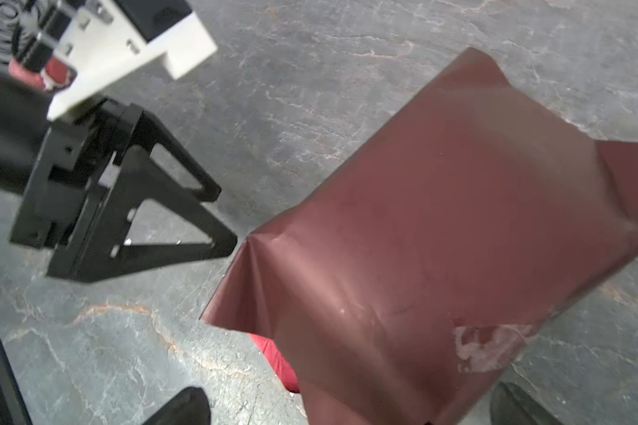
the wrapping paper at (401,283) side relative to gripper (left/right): right
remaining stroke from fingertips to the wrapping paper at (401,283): 6 centimetres
